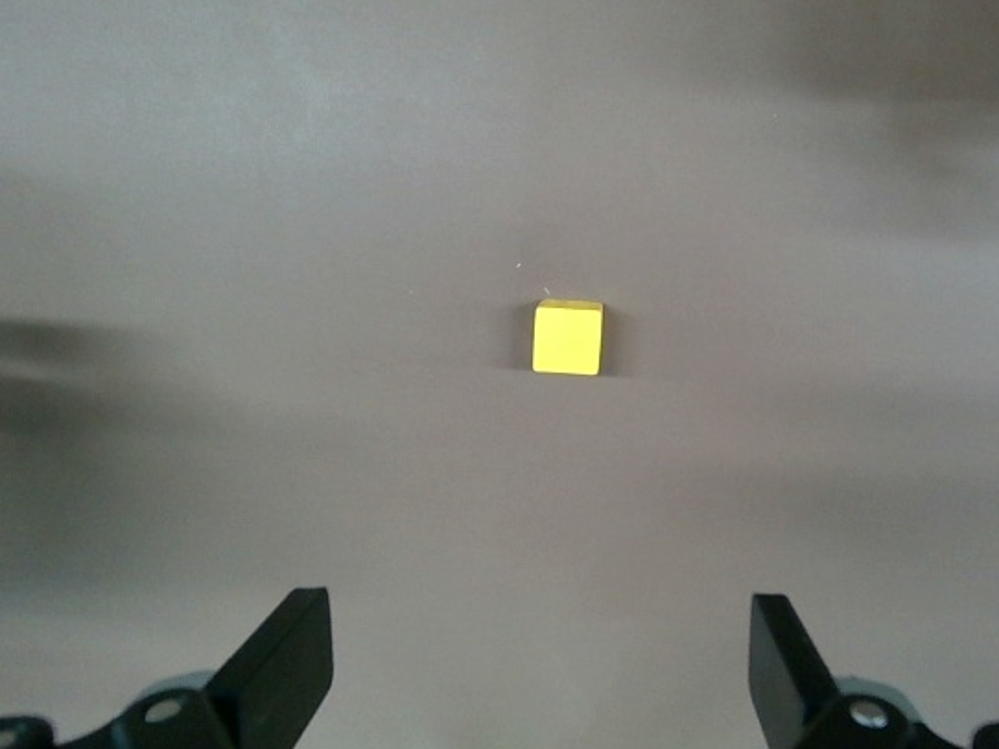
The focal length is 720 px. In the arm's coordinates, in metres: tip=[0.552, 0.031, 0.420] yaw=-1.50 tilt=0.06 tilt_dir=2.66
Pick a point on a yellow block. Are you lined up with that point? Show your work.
Yellow block: at (566, 334)
Where the gripper would land: (592, 346)
Gap right in the picture ~ -0.018 m
Gap up in the picture ~ 0.009 m
Picture right, in the arm's axes = (cos(yaw), sin(yaw)) = (cos(-1.50), sin(-1.50)) = (0.071, -0.997)
Picture up, in the arm's axes = (-sin(yaw), cos(yaw)) = (0.997, 0.071)
Move = gap right * picture right + gap up * picture up = -0.018 * (0.071, -0.997) + 0.009 * (0.997, 0.071) = (0.008, 0.019) m
Goal = tip + move = (0.552, 0.031) + (0.008, 0.019) = (0.560, 0.050) m
Length of the move = sqrt(0.008**2 + 0.019**2) = 0.021 m
Lined up (within 0.02 m)? 0.021 >= 0.02, so no
